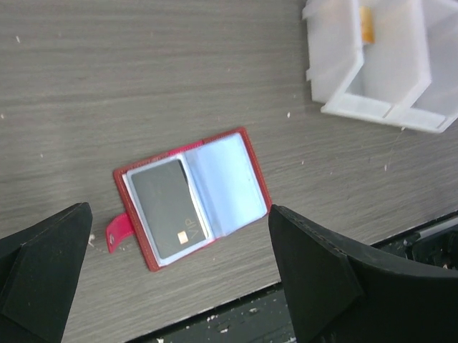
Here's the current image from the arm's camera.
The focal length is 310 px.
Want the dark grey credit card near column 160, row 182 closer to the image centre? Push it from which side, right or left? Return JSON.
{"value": "left"}
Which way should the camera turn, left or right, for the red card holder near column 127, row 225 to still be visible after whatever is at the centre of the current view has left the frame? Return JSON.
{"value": "left"}
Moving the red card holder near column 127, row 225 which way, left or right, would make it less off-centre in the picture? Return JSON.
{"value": "right"}
